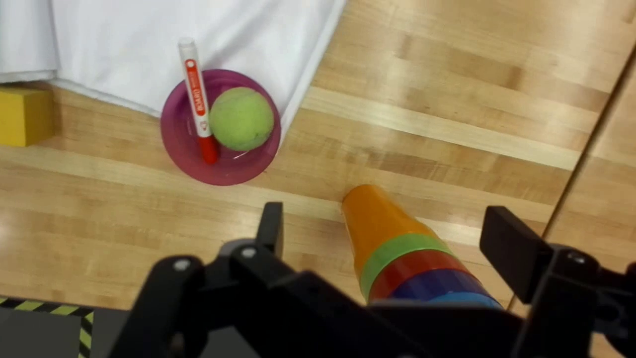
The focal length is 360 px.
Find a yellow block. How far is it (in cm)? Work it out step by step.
Location: (26, 118)
Edge pixels: (28, 87), (28, 146)
Apparent span = 146 − 87 = 59 px
Real span ≈ 5.7 cm
Distance from the camera = focal length × real span / apparent span = 360 × 5.7 / 59 = 34.8 cm
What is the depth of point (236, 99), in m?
0.35
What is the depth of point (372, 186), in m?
0.44
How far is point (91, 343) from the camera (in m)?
1.61
